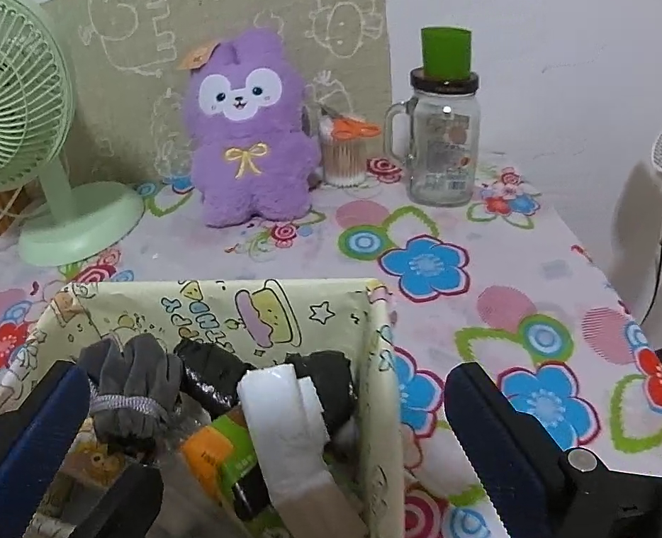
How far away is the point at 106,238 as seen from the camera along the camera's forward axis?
0.440m

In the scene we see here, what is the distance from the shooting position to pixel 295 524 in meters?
0.151

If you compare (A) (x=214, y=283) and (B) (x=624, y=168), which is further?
(B) (x=624, y=168)

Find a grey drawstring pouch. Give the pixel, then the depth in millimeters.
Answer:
[132, 385], 188 millimeters

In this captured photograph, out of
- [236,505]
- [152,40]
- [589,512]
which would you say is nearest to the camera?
[589,512]

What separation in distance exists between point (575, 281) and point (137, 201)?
0.490 meters

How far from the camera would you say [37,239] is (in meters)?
0.426

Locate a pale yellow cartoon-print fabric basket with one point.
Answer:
(383,438)

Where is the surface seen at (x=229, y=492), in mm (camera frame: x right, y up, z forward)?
(-41, -98, 169)

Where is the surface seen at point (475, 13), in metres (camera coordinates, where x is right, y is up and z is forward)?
(0.196, 0.315, 0.463)

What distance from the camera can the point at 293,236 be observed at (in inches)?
17.19

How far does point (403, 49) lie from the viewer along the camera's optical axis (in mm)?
490

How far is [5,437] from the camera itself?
0.066 m

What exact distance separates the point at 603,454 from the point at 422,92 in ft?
1.146

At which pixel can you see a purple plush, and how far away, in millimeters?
(249, 133), 420 millimeters

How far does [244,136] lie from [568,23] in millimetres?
474

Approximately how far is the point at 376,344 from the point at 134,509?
0.438ft

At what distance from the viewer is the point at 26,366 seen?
0.618 ft

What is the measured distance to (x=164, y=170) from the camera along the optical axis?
0.558 meters

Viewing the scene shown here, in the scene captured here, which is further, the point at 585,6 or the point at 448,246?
the point at 585,6
